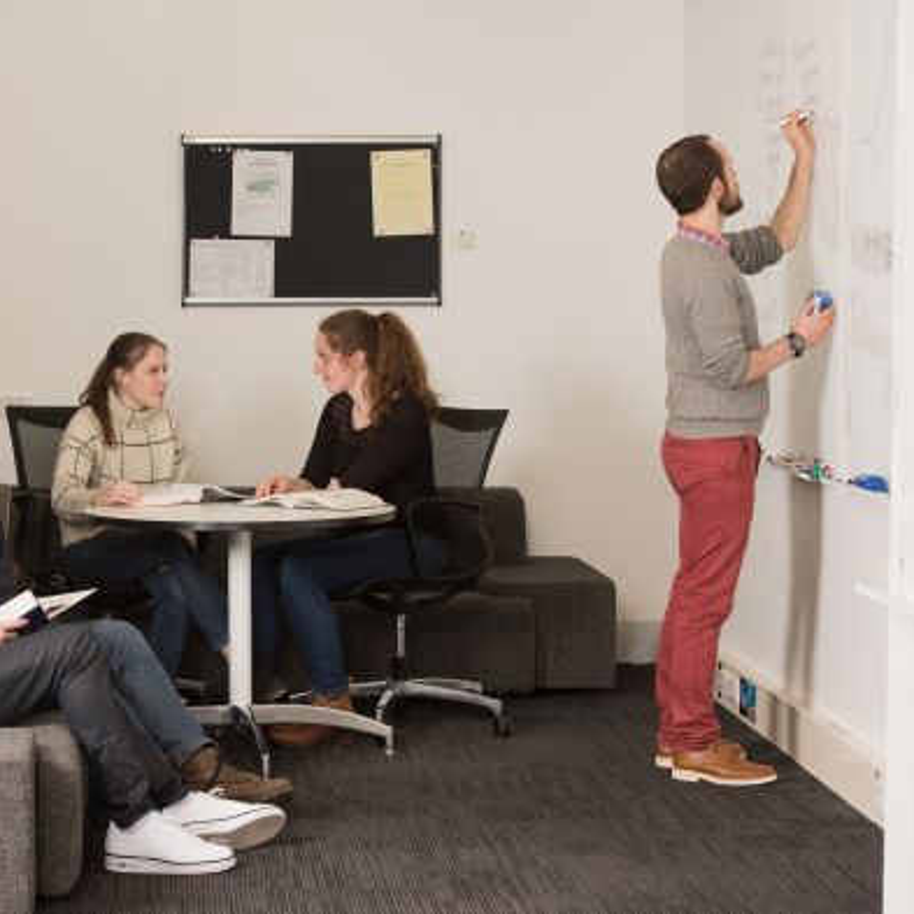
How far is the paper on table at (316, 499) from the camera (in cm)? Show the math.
Edges: (242, 502), (386, 502)
Actual span ≈ 38.1 cm
Span in the image = 386 - 242 = 144 px
Focal length ≈ 1920 px
Depth = focal length × actual span / span in the image = 1920 × 38.1 / 144 = 508.0 cm
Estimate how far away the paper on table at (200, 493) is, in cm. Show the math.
Edges: (137, 501), (250, 494)
Actual span ≈ 30.7 cm
Span in the image = √((250 - 137)² + (501 - 494)²) = 113 px
Depth = focal length × actual span / span in the image = 1920 × 30.7 / 113 = 521.6 cm
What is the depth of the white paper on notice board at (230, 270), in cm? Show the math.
Edges: (187, 269), (274, 269)
Actual span ≈ 29.4 cm
Span in the image = 274 - 187 = 87 px
Depth = focal length × actual span / span in the image = 1920 × 29.4 / 87 = 648.8 cm
